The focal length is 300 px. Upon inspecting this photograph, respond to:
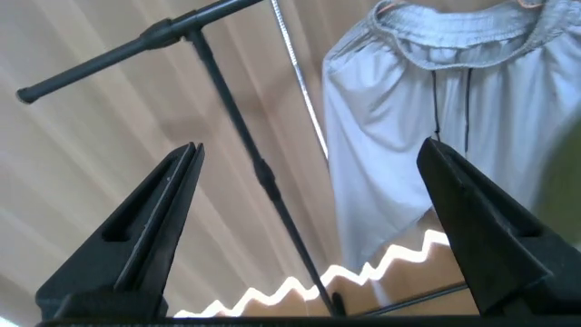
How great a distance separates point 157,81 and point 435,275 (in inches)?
46.14

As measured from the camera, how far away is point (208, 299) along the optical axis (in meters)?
1.322

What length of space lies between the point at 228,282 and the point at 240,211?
1.443ft

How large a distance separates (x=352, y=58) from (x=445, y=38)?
0.181m

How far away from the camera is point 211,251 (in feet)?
3.684

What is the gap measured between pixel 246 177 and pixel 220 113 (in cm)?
23.1

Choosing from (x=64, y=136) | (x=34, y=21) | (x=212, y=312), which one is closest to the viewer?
(x=34, y=21)

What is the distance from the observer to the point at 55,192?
0.884 m

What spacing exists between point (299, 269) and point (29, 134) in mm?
1012

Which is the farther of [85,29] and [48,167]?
[48,167]

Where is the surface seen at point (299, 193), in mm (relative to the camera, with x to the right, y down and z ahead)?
(45, 97, 1017)

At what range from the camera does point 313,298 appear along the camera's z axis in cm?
127.0

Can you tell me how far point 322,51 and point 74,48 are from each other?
56.9 cm

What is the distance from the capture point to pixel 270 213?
1023 millimetres

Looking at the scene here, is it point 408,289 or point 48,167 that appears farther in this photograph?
point 408,289

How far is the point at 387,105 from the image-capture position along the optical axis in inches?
23.45

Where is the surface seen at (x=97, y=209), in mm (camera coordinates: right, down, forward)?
(-601, 138, 936)

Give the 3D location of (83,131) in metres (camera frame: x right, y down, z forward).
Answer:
(-0.539, -0.093, 0.779)

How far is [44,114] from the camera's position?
0.744 metres

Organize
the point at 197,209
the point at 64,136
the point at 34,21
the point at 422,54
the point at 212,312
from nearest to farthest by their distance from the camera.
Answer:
the point at 422,54
the point at 34,21
the point at 64,136
the point at 197,209
the point at 212,312

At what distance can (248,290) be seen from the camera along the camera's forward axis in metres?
1.345

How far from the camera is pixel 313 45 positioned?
0.687 meters

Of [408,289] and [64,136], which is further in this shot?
[408,289]
